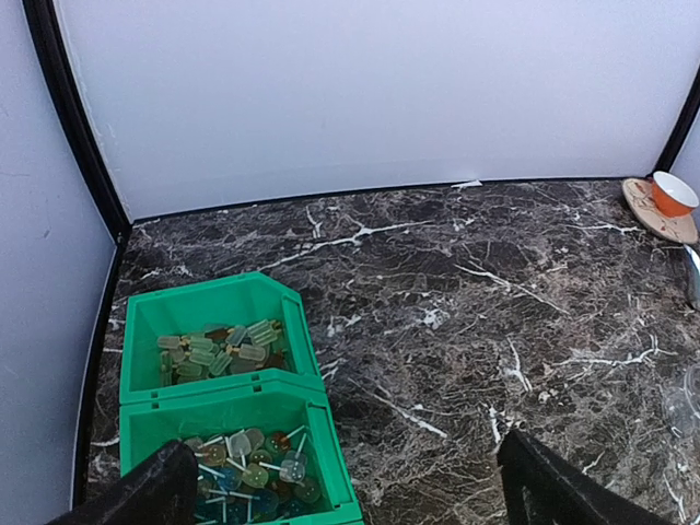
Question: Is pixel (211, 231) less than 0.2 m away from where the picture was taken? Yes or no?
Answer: no

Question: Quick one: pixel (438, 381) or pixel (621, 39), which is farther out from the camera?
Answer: pixel (621, 39)

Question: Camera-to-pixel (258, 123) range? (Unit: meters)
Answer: approximately 0.501 m

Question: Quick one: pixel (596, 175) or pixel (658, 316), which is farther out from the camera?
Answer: pixel (596, 175)

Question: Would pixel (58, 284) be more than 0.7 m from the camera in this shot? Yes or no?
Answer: no

